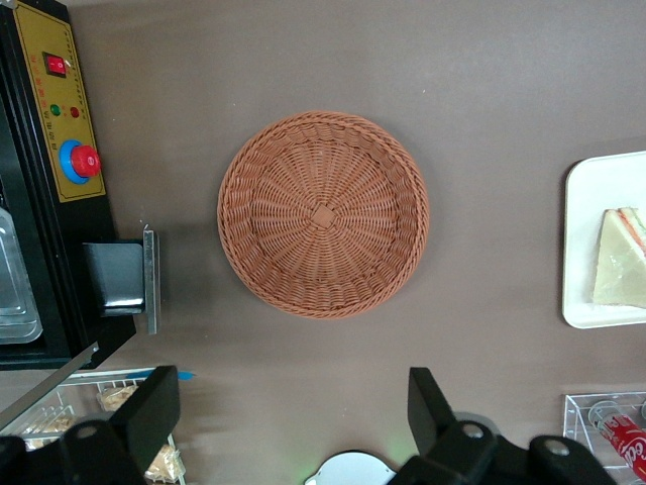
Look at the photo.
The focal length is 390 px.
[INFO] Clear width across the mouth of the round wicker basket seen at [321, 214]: 27 centimetres
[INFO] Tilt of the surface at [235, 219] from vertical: 36 deg
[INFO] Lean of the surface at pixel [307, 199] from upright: 89 deg
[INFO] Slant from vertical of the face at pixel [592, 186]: 89 deg
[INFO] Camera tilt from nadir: 16 deg
